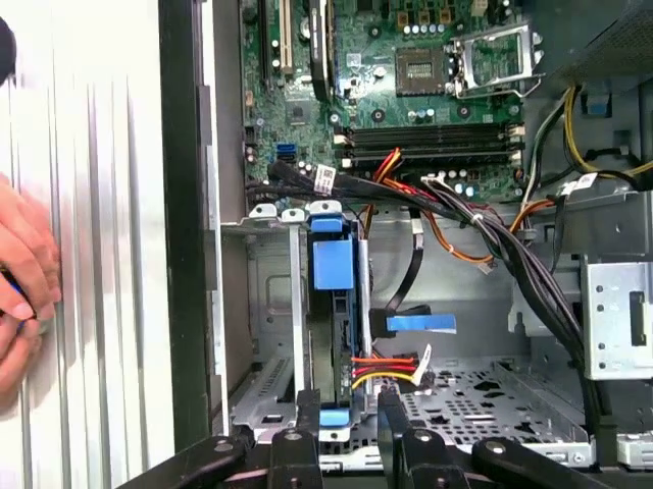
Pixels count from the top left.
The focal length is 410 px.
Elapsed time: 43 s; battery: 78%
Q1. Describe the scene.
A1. An open computer case shows a green motherboard at the top and a metal bay with blue plastic parts below it. Bundles of black and colored wires run across the inside. A hand is at the left over a ridged, light-colored surface, and black gripper fingers reach in from the bottom.

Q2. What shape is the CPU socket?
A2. The CPU socket is roughly square.

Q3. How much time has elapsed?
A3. 43 s have elapsed.

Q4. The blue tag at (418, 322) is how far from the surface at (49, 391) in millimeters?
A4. 389 millimeters or so.

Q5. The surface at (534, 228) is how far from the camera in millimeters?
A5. 328 millimeters, roughly.

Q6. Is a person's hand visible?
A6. Yes, part of a hand shows at the left edge.

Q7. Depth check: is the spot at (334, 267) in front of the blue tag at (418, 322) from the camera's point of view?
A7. no

